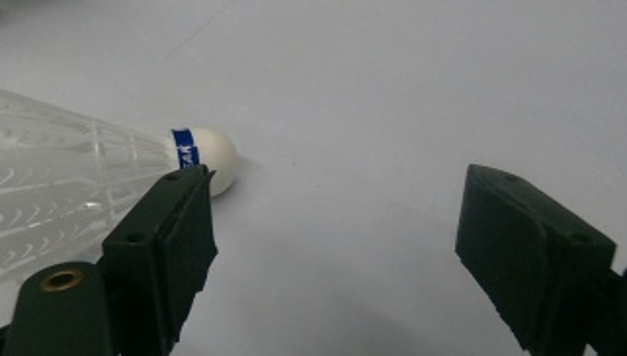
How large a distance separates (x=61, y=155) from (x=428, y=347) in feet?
0.384

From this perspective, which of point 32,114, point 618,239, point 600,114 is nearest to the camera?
point 32,114

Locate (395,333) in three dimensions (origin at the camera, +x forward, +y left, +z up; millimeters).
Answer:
(124, -24, -45)

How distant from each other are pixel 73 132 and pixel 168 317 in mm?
79

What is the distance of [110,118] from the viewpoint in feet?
0.638

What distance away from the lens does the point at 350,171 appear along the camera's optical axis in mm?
165

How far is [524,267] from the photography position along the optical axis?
77 mm

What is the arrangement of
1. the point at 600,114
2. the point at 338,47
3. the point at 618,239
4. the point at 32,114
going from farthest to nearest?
1. the point at 338,47
2. the point at 600,114
3. the point at 618,239
4. the point at 32,114

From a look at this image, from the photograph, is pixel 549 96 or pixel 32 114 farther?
pixel 549 96

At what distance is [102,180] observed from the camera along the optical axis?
12.5 centimetres

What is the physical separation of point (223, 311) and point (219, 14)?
18.3 centimetres

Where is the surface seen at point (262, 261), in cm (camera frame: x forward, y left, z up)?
(14.2, 1.7, -2.8)

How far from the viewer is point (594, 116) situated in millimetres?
177

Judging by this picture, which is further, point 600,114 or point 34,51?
point 34,51

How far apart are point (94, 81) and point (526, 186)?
0.681ft

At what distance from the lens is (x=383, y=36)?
0.223 meters

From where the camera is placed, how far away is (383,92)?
0.635ft

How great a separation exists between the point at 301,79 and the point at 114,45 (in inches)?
4.44

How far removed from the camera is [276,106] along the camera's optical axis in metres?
0.192

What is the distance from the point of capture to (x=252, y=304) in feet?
0.433

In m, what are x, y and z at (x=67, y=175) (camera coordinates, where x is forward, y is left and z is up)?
(0.117, 0.069, 0.001)

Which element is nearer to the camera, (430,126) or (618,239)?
(618,239)

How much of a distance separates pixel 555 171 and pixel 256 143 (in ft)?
0.379
